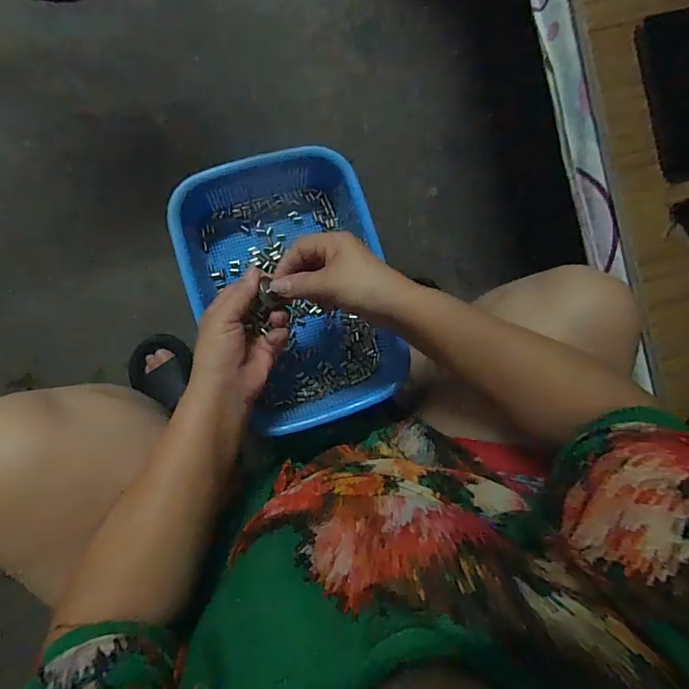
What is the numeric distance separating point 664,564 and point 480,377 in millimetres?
179

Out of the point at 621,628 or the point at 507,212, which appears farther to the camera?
the point at 507,212

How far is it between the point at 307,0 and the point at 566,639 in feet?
3.361

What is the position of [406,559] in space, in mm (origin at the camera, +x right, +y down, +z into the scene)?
(42, 148, 294)

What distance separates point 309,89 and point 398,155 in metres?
0.224

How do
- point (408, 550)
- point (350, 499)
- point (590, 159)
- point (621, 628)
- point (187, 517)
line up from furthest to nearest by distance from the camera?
point (590, 159)
point (350, 499)
point (187, 517)
point (408, 550)
point (621, 628)

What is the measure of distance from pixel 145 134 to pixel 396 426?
74.3 cm

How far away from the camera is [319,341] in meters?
0.521

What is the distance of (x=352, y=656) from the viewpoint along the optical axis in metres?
0.232

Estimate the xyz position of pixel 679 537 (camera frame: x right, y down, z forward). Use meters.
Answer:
(0.183, 0.106, 0.237)

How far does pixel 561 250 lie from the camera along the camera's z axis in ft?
2.239

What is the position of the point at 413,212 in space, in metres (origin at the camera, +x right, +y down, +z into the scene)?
(0.139, -0.264, 0.856)

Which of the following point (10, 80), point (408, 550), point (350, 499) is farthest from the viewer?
point (10, 80)

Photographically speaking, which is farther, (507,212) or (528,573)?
(507,212)

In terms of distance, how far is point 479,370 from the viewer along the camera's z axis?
375 millimetres

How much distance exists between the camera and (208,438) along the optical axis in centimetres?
35.4

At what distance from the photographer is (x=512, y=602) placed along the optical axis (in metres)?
0.234

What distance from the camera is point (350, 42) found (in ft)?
2.703

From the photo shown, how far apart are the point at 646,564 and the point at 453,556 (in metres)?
0.104

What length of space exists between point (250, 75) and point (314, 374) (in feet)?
2.243

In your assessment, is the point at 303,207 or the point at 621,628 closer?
the point at 621,628

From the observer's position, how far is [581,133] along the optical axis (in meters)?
0.463

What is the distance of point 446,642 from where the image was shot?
0.744ft
